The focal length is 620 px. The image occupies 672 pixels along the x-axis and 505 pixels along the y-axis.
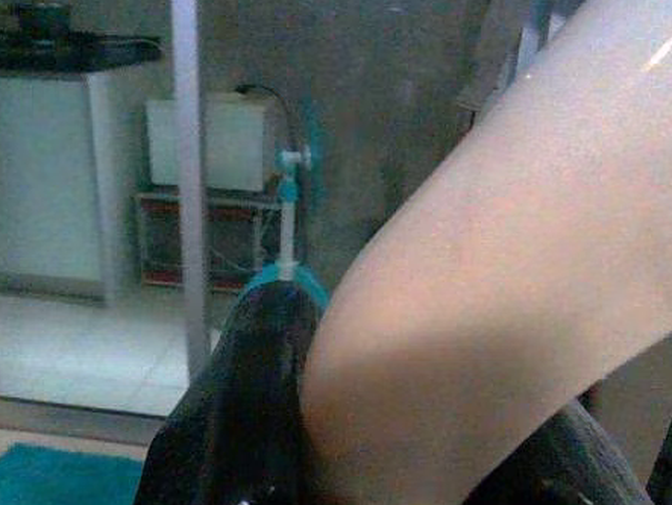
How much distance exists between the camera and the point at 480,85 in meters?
0.780

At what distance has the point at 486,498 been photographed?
62mm

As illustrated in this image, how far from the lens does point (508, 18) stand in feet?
2.349

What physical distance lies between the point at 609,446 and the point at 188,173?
88.3cm

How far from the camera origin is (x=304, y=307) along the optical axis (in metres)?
0.080

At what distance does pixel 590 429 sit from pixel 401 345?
0.071ft

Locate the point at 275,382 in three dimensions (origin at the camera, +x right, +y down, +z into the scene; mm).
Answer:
(-6, 13, 63)

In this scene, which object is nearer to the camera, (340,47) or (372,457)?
(372,457)

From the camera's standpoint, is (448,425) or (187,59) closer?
(448,425)

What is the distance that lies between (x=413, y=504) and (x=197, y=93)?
0.861 m

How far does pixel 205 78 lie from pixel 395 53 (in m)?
0.266

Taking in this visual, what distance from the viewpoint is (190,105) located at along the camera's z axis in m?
0.865

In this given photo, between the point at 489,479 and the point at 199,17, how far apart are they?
85.2 cm

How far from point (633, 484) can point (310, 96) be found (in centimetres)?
86.9

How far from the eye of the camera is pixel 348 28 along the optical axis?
83.2 centimetres

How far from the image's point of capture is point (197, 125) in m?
0.878

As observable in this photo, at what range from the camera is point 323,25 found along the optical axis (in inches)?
33.13

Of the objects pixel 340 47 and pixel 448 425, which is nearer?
pixel 448 425

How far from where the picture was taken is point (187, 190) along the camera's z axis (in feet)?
2.980

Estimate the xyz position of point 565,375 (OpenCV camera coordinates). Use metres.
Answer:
(0.021, 0.011, 0.057)

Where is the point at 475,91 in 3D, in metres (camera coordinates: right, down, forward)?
(0.177, -0.203, 0.789)
